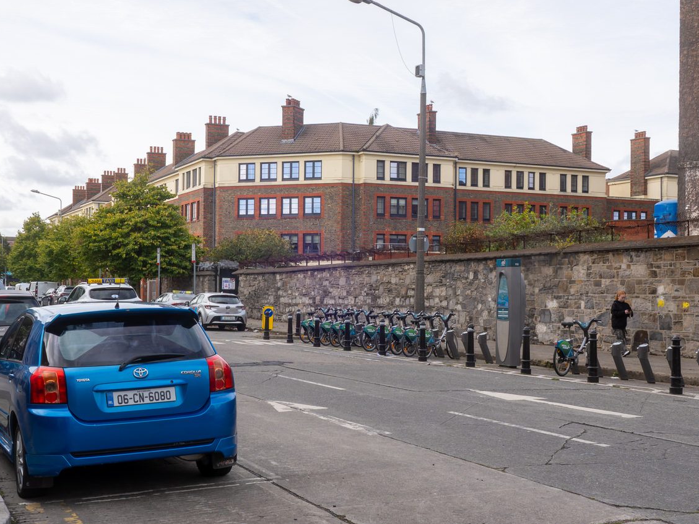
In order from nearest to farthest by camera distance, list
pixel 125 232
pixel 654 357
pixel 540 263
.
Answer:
pixel 654 357 < pixel 540 263 < pixel 125 232

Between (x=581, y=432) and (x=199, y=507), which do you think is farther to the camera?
(x=581, y=432)

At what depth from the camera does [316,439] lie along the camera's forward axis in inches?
351

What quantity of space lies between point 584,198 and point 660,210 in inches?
1910

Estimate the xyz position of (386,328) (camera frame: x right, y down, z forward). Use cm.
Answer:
(100, 181, 2317)

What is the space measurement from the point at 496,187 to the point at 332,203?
51.7 feet

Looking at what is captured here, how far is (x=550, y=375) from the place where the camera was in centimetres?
1718

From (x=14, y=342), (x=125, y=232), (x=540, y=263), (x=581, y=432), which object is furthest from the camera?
(x=125, y=232)

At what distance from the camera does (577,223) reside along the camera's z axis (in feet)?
131

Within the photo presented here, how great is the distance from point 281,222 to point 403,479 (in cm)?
6370

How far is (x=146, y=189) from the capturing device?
64.0 metres

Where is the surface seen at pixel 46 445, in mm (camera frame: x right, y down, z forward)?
(-2211, 1335, 6135)

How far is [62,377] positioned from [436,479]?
10.1ft

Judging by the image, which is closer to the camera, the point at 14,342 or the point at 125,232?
the point at 14,342

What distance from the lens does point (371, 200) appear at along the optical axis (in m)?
69.3

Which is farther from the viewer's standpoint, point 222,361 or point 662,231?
point 662,231

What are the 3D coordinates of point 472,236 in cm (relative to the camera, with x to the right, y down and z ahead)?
(429, -91, 2974)

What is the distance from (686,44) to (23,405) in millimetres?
30441

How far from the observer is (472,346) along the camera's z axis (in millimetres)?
19149

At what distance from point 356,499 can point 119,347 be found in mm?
2177

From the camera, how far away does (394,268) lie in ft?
109

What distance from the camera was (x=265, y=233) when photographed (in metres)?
63.3

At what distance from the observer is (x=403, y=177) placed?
7089cm
